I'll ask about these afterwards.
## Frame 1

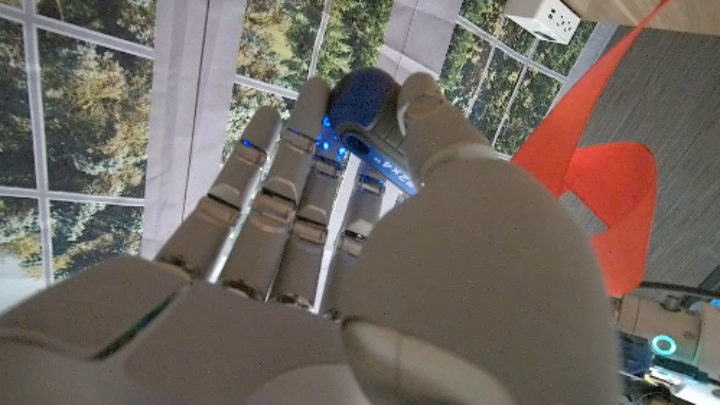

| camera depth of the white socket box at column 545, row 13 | 64.3 centimetres |
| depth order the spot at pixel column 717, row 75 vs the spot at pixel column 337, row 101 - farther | The spot at pixel column 717, row 75 |
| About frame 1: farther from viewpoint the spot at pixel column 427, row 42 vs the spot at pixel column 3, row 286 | The spot at pixel column 427, row 42 |
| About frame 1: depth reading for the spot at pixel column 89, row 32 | 36.4 centimetres |
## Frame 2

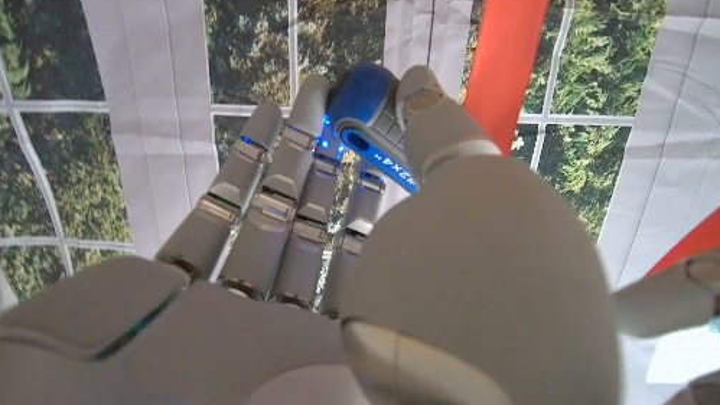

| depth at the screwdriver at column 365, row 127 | 12.5 centimetres |
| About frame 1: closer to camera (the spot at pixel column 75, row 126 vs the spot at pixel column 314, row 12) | The spot at pixel column 75, row 126 |
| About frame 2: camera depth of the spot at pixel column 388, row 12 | 40.9 centimetres |
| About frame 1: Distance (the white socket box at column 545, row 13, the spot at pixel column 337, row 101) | 68.1 centimetres |
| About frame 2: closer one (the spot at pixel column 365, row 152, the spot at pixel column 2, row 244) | The spot at pixel column 365, row 152 |
